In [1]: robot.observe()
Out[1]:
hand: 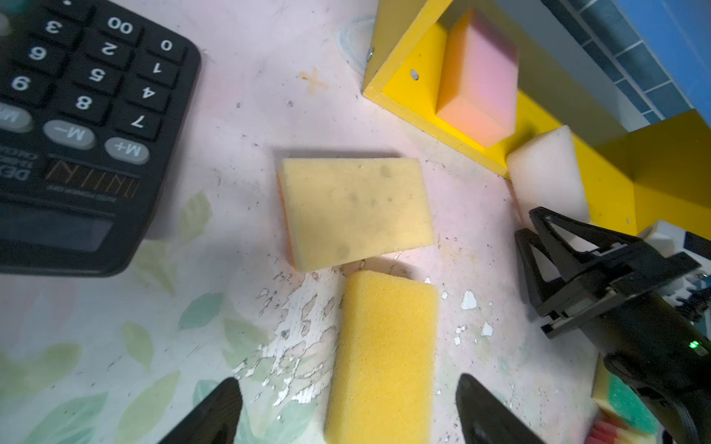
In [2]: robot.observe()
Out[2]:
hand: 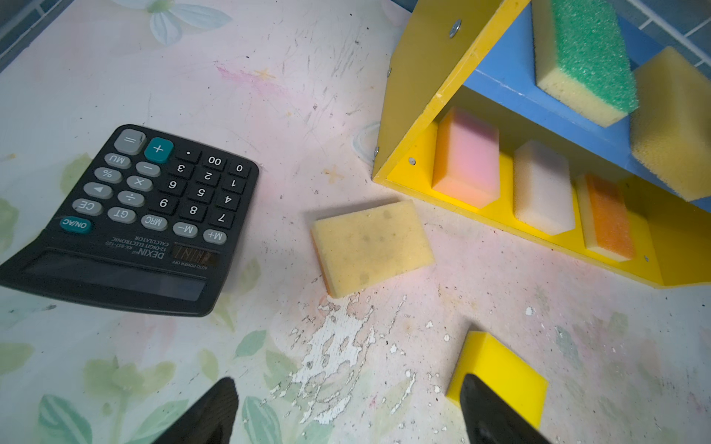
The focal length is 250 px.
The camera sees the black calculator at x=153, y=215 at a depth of 192 mm.
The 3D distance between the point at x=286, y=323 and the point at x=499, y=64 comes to 247 mm.
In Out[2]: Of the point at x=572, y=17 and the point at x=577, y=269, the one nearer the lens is the point at x=572, y=17.
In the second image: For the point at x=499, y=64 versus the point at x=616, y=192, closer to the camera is the point at x=499, y=64.
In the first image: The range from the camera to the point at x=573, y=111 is 354 mm.
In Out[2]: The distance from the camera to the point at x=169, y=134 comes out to 225 mm.
